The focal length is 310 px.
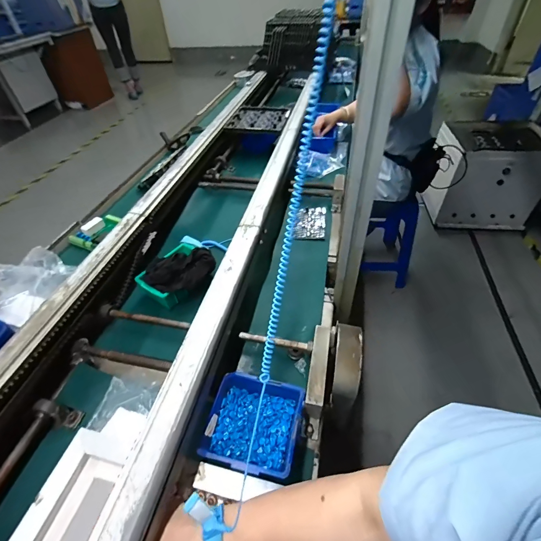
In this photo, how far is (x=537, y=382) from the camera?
1144 millimetres

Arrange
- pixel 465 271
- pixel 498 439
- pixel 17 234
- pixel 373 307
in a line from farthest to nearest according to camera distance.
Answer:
1. pixel 17 234
2. pixel 465 271
3. pixel 373 307
4. pixel 498 439

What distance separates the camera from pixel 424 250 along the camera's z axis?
1.88m

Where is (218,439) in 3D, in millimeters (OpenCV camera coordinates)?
(-76, 246, 449)

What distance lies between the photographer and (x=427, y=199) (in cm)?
185.8

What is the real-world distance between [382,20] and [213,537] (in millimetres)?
589

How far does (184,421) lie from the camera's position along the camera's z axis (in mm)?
397

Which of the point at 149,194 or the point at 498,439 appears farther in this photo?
the point at 149,194

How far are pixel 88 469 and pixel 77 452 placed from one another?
2.9cm

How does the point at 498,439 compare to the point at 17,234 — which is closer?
the point at 498,439

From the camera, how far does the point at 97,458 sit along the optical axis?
1.481 feet

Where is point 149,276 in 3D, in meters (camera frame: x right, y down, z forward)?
(-0.252, 0.012, 0.640)

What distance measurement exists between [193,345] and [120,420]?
0.18 metres

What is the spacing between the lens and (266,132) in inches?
42.18

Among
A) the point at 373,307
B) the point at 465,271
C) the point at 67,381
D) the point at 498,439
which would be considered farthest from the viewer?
the point at 465,271

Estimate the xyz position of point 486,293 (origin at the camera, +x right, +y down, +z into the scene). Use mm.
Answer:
(1007, 106, 1429)

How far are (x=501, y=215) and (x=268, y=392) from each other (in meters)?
1.79

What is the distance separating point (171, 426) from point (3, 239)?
2.48 m

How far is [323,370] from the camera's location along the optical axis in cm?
48.8

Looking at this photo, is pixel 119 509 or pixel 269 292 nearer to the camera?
pixel 119 509

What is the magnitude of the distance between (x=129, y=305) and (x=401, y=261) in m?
1.21

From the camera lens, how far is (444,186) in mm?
1501

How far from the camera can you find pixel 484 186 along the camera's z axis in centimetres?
157.6
